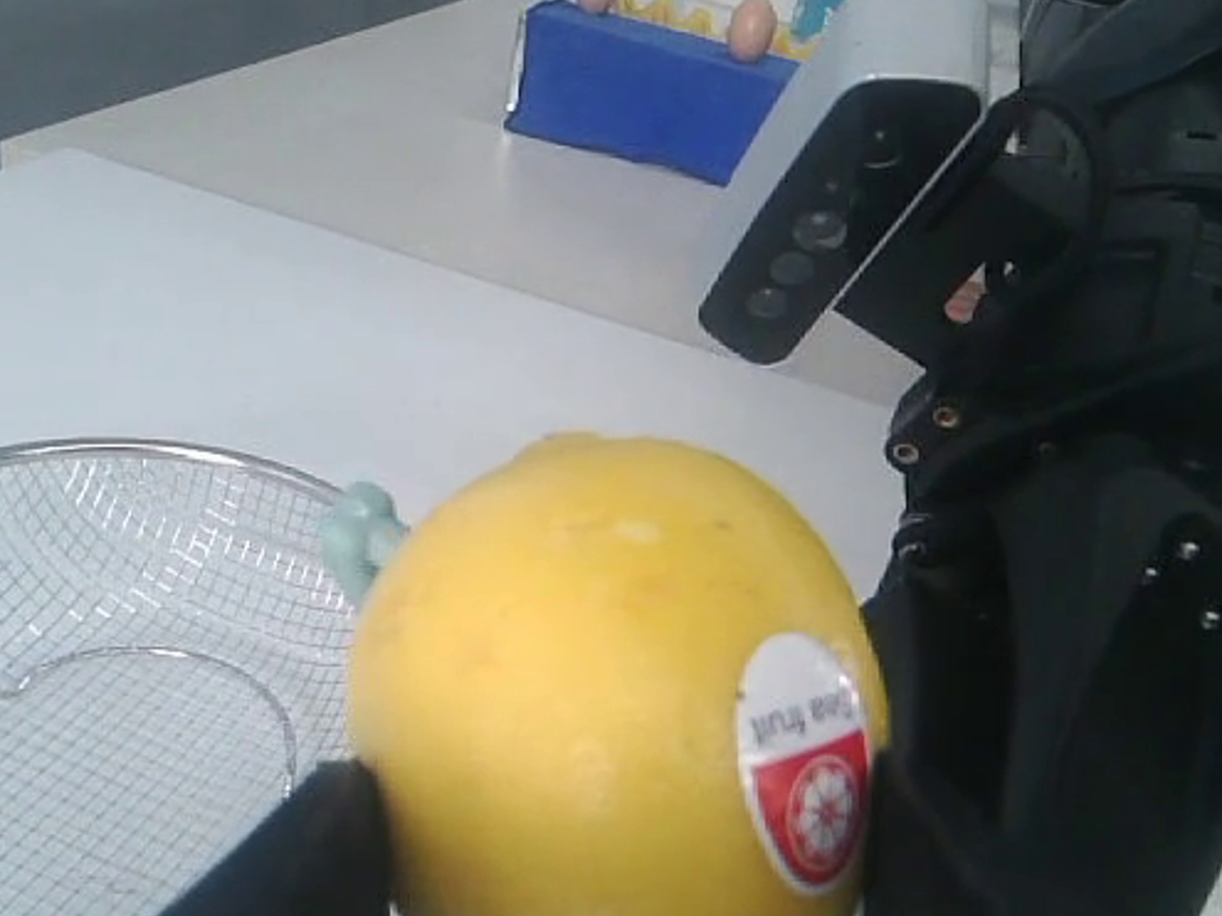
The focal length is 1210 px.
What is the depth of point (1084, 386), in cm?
19.2
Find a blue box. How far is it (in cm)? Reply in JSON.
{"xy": [648, 87], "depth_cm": 106.1}
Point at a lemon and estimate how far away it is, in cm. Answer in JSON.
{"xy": [601, 751], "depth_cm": 10.0}
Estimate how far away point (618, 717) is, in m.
0.10
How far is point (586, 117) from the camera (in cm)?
108.7
